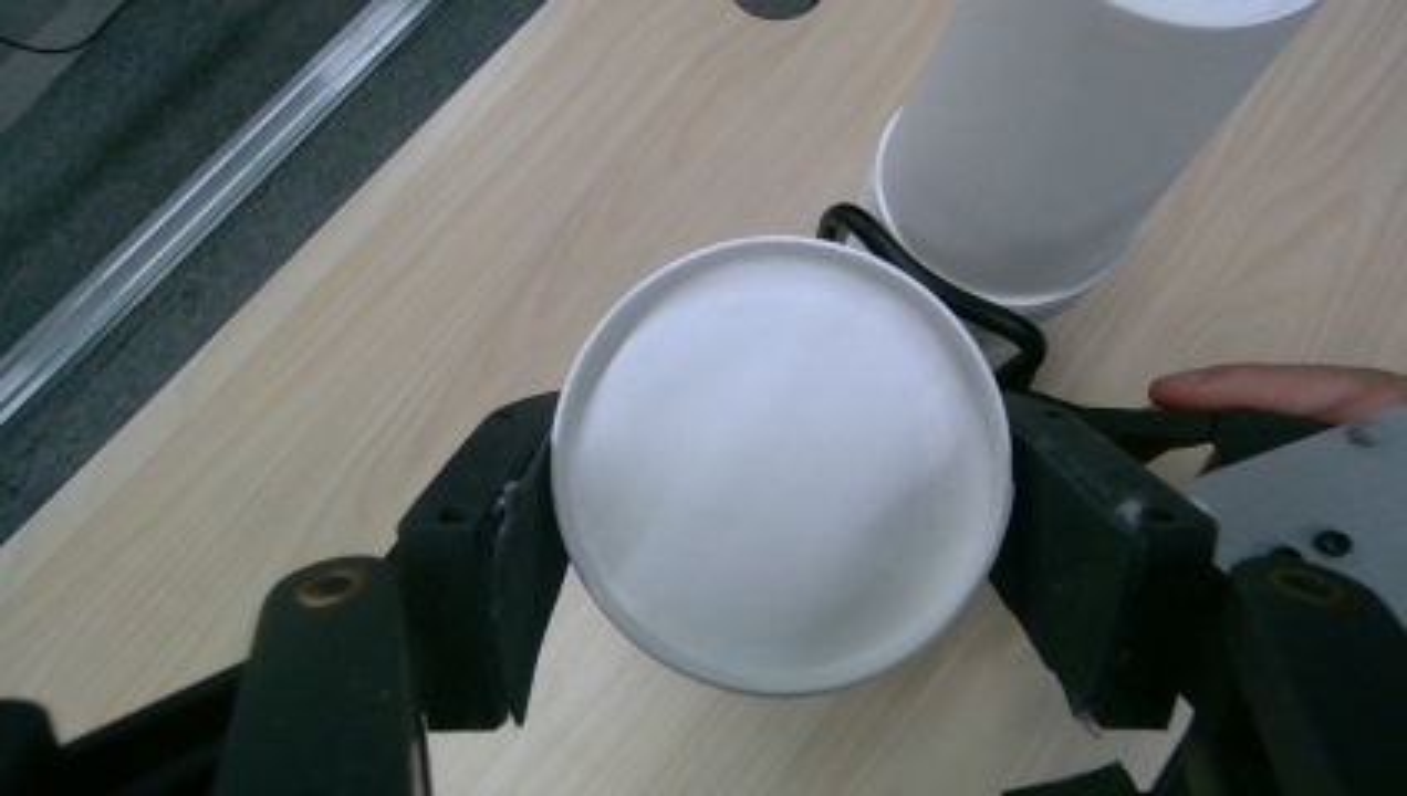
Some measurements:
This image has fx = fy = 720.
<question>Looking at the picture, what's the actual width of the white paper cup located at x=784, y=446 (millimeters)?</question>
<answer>55</answer>
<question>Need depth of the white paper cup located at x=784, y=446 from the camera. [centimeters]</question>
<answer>8.9</answer>
